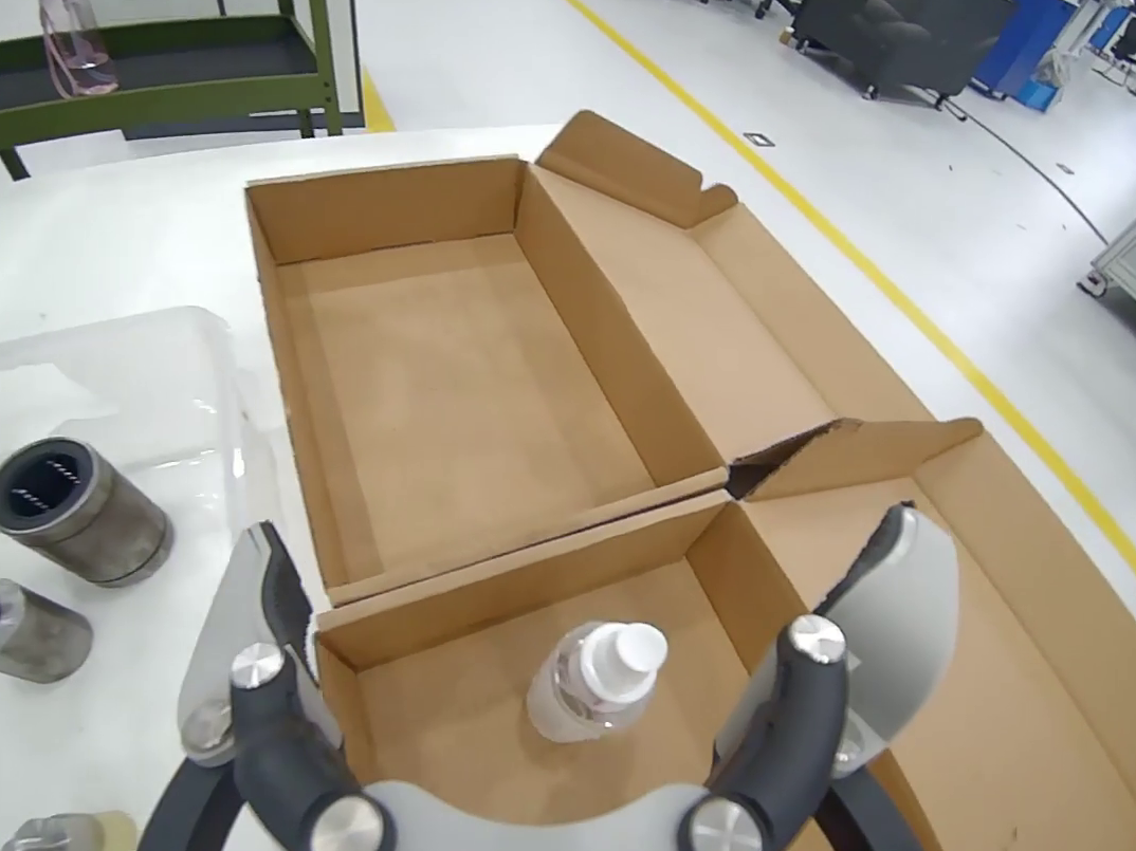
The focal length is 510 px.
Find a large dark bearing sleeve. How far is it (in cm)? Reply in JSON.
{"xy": [80, 514], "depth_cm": 21.4}
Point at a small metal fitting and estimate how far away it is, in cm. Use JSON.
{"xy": [59, 845], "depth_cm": 17.3}
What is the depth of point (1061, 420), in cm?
134.9
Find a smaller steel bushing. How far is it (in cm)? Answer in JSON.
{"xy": [14, 629], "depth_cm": 20.3}
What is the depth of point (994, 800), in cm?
22.0
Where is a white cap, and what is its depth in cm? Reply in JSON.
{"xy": [598, 683], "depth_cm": 16.1}
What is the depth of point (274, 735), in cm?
7.3
